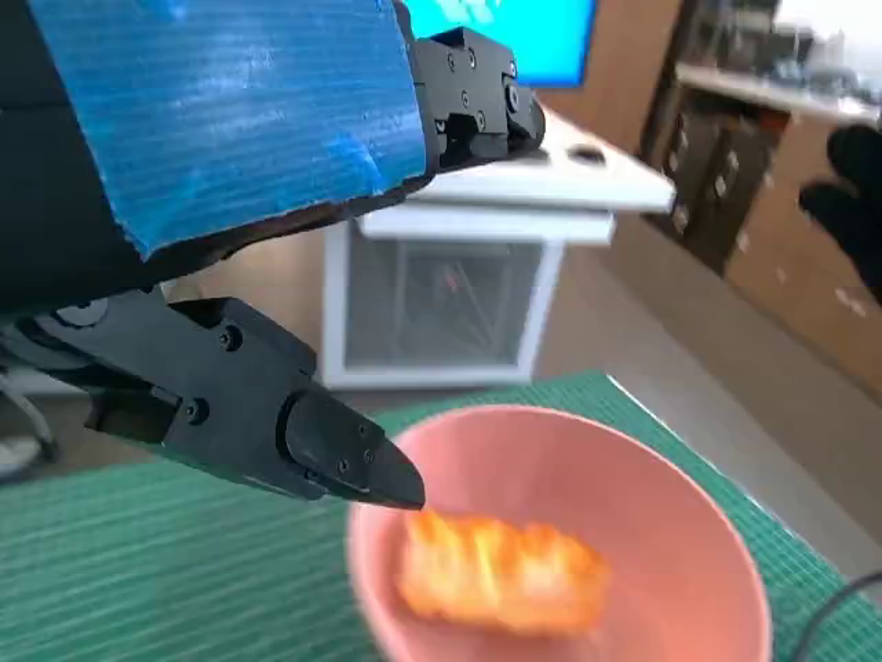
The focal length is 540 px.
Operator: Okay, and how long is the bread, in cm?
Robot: 10.5
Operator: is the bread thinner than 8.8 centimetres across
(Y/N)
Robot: Y
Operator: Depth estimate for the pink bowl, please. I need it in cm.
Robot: 28.0
